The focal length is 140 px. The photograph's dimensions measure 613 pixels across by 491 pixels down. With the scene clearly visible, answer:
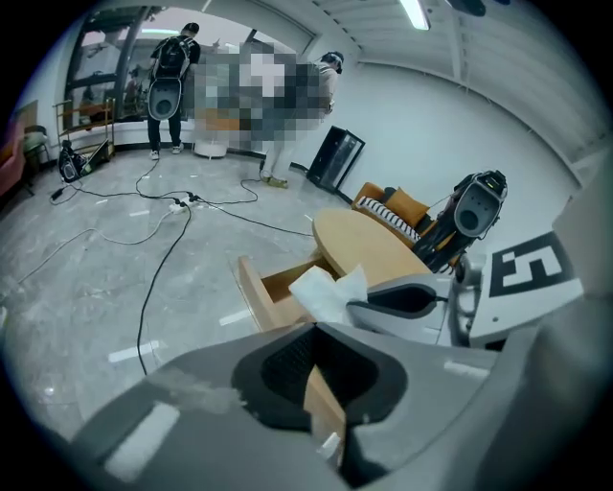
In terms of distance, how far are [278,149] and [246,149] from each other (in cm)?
112.2

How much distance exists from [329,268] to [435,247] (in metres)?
1.380

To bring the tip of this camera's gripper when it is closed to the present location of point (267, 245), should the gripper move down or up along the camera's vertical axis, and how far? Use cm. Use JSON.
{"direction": "up", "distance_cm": 7.8}

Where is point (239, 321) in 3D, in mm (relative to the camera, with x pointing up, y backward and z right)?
(-278, -489, -269)

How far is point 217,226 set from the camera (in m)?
0.778

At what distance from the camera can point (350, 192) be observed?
2384mm

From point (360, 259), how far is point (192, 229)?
2.826ft

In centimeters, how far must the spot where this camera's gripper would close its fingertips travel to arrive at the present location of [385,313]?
6.0

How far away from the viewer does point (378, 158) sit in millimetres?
1905

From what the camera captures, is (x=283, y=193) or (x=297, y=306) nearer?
(x=297, y=306)

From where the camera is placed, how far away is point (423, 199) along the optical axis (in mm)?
1612

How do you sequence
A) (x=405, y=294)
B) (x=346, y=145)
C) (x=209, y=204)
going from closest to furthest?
(x=405, y=294) < (x=209, y=204) < (x=346, y=145)

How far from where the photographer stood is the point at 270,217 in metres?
1.087

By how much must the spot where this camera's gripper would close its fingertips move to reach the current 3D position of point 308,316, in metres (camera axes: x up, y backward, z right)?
(-0.084, -0.168, -0.011)

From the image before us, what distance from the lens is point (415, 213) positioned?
5.035 ft

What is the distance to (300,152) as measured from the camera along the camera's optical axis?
272.4 cm

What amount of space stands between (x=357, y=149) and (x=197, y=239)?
2455 millimetres

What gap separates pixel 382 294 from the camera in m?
0.140

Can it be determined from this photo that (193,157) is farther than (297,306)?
Yes

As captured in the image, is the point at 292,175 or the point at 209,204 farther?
the point at 292,175

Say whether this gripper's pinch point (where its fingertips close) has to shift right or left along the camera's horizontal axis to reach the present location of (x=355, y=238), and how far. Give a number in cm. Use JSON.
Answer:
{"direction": "right", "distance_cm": 11.7}

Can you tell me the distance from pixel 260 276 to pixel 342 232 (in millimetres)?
238

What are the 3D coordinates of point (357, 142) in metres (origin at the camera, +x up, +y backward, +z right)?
(1.670, -1.905, 0.741)

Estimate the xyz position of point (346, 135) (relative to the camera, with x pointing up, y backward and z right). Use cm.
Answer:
(171.4, -182.5, 54.2)

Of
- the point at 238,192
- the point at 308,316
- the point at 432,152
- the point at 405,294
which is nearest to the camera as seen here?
the point at 405,294

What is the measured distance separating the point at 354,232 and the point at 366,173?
220.6cm

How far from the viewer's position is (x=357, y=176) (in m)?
2.219
